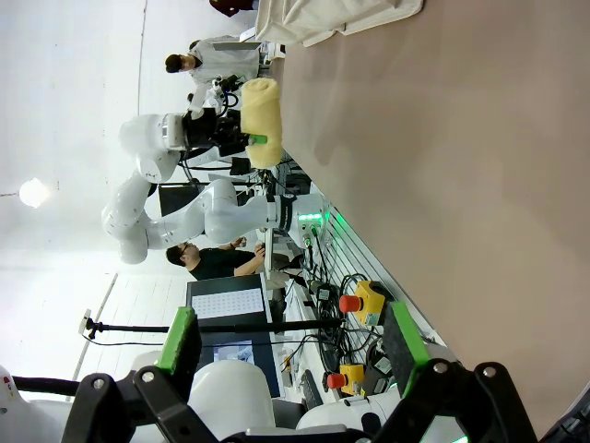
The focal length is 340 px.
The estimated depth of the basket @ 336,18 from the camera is 40 centimetres.
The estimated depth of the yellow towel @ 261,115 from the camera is 67 centimetres.
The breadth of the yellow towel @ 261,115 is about 9 centimetres.
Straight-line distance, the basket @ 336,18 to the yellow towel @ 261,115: 30 centimetres.
